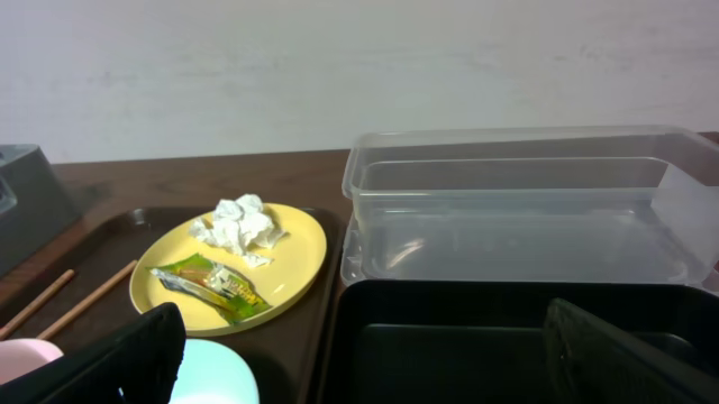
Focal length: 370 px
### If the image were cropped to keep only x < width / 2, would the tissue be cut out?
No

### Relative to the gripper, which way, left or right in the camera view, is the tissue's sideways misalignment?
Left

